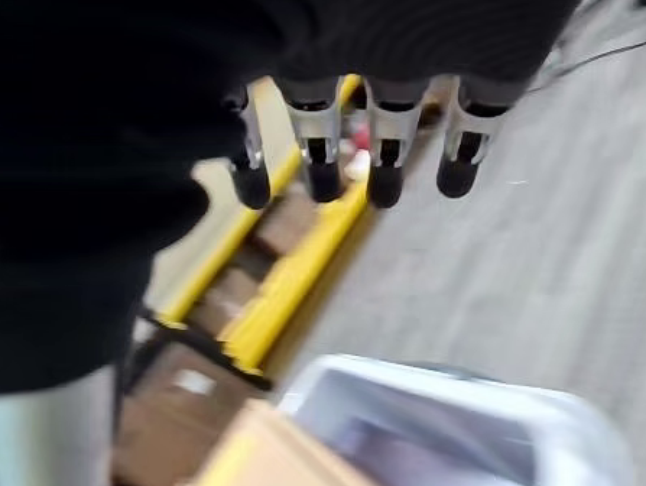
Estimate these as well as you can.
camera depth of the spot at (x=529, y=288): 111.8cm
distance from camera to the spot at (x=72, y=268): 6.3cm
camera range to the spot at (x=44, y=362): 7.5cm
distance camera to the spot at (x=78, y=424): 9.9cm
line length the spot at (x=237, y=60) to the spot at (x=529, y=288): 118.6cm
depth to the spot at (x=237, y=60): 6.3cm
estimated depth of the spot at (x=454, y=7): 7.3cm
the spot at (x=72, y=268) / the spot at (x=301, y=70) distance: 5.3cm
